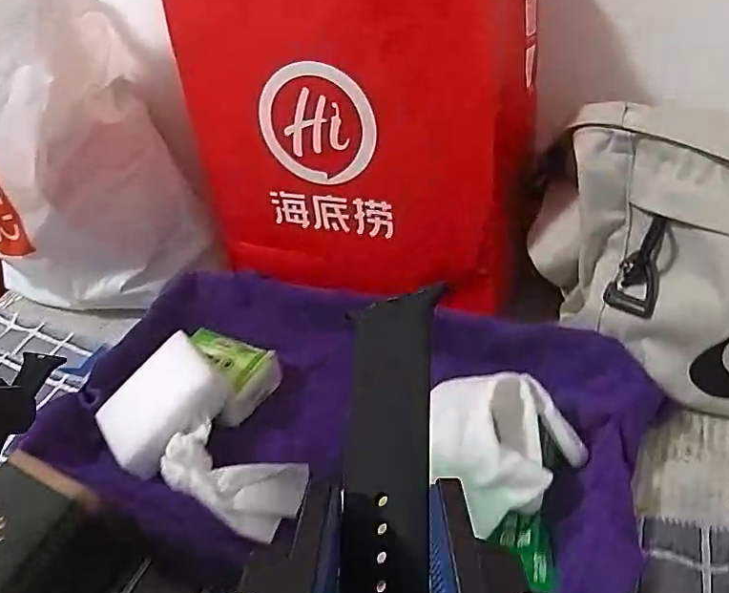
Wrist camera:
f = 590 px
Prompt: Quick one: depth of the dark green box @ (20, 558)? [mm]
Response: approx. 226 mm

Prompt: Guess how far the point at (281, 361) is from the lens. [mm]
Response: approx. 409 mm

Prompt: Where along the depth axis is the crumpled white tissue @ (239, 481), counting from the camera? [mm]
Response: approx. 310 mm

Prompt: Of the two, the white sock @ (497, 434) and the point at (625, 40), which is closest to the camera?
Response: the white sock @ (497, 434)

